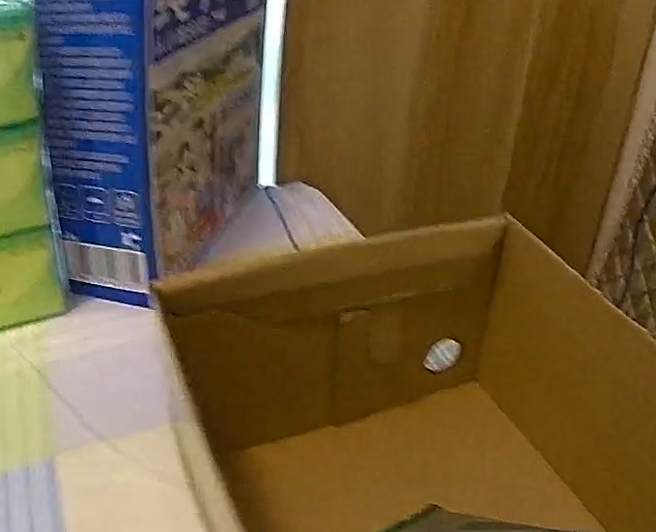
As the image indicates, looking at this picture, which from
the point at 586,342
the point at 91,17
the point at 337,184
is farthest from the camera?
the point at 337,184

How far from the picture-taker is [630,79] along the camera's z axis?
87.8 cm

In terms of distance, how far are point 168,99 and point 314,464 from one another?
27.1 centimetres

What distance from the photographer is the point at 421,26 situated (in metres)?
0.71

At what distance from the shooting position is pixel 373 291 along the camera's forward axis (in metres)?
0.40

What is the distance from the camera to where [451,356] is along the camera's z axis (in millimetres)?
462

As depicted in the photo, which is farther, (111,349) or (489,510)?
(111,349)

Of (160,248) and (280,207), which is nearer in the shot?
(160,248)

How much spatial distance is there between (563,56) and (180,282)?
0.63 m

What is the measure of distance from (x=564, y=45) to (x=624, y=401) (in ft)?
1.90

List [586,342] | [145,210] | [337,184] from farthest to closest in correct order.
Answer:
1. [337,184]
2. [145,210]
3. [586,342]

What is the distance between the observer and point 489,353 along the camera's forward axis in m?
0.46

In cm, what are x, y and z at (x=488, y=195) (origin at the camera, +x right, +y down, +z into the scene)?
(19.4, -8.9, 87.0)

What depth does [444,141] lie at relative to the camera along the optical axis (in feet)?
2.63

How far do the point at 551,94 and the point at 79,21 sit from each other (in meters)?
0.58

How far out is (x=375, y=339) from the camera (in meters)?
0.42

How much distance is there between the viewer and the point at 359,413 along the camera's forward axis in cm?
44.8

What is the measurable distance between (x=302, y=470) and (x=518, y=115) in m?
0.56

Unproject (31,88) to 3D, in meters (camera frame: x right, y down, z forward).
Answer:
(-0.198, -0.121, 0.438)

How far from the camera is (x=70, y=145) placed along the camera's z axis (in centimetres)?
49.5

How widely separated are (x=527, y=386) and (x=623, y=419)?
8.7 cm

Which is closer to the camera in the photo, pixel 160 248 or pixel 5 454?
pixel 5 454

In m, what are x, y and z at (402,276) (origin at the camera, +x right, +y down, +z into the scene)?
(0.042, 0.006, 0.404)
